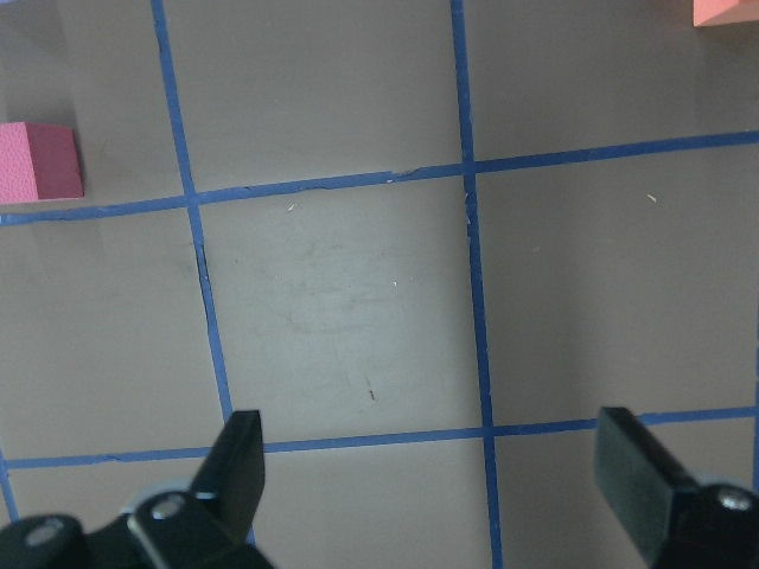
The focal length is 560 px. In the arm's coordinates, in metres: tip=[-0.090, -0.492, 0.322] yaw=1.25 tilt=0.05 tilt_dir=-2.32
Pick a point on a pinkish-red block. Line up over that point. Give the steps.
Pinkish-red block: pixel (38, 153)
Spot straight below the gripper: (426, 256)
Gap right in the picture ≈ -0.304 m
Gap up in the picture ≈ 0.092 m
Picture right, in the arm's axes = (cos(yaw), sin(yaw)) = (cos(1.25), sin(1.25)) = (0.315, 0.949)
Picture up, in the arm's axes = (-sin(yaw), cos(yaw)) = (-0.949, 0.315)
Move = gap right * picture right + gap up * picture up = -0.304 * (0.315, 0.949) + 0.092 * (-0.949, 0.315) = (-0.183, -0.260) m
Target = tip + move = (-0.090, -0.492) + (-0.183, -0.260) = (-0.273, -0.752) m
Distance to move = sqrt((-0.183)^2 + (-0.260)^2) = 0.318 m
Lined up before the move (within 0.02 m)? 0.318 >= 0.02, so no
